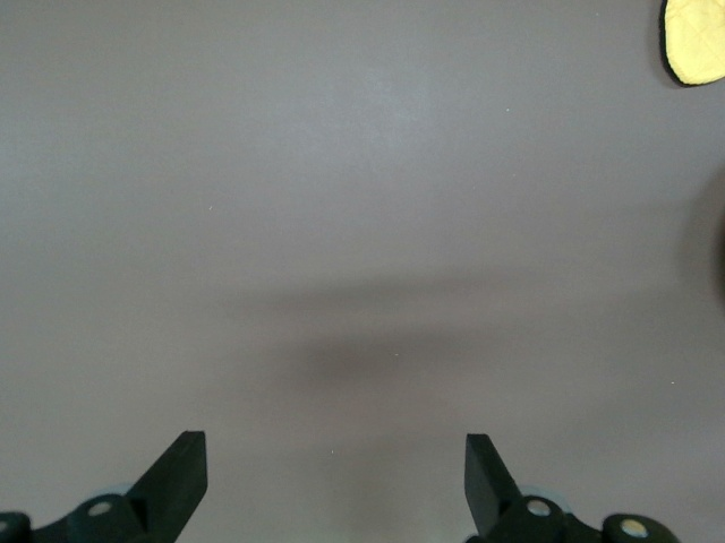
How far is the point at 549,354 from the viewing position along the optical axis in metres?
0.566

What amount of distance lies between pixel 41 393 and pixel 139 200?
303mm

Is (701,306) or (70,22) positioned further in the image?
(701,306)

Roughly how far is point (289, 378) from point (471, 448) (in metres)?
0.465

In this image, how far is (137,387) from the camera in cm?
58.4

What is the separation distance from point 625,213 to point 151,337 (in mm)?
617

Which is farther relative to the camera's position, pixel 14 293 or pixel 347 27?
pixel 14 293

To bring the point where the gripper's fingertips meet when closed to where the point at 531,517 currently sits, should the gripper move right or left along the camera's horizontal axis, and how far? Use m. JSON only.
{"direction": "right", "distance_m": 0.049}

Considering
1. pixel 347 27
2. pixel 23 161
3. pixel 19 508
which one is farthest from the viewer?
pixel 19 508

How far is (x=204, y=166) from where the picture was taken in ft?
1.723

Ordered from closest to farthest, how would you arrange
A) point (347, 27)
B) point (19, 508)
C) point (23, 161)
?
point (347, 27) → point (23, 161) → point (19, 508)

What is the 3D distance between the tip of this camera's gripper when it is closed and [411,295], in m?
0.396

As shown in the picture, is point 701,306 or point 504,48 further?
point 701,306

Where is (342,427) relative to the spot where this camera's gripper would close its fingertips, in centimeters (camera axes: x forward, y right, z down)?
(42.5, -2.1, 14.1)

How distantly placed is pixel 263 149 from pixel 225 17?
150mm

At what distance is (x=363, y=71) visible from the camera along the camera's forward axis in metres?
0.500

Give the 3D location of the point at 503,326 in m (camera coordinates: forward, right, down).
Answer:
(0.559, 0.175, 0.064)

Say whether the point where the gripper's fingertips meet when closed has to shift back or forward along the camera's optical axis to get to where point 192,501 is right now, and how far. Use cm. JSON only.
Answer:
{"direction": "back", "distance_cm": 2.5}

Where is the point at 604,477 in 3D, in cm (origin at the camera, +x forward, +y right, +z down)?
(59.9, 32.8, 27.8)

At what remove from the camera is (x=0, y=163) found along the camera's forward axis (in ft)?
1.732

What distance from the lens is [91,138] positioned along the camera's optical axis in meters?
0.521

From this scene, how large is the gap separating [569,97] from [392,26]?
0.218 m

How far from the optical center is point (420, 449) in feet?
1.952

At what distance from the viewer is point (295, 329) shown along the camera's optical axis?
0.564m

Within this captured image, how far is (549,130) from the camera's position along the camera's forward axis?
1.676 feet

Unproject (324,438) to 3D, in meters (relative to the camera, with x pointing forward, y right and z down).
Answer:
(0.593, -0.056, 0.220)

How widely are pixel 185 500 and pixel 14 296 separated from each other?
586mm
